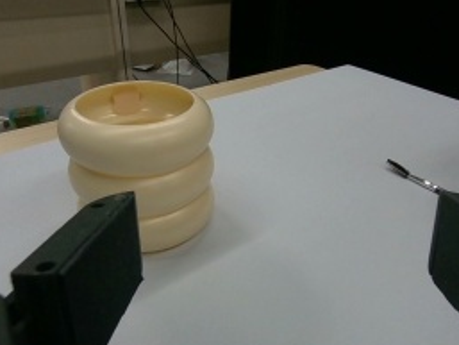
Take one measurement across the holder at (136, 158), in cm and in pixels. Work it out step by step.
Actual span ≈ 9.6 cm
Opposite edges: (68, 167), (213, 167)
Span in pixels = 213 − 68 = 145 px
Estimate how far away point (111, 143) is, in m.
0.23
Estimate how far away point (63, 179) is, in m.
0.35
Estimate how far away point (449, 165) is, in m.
0.42
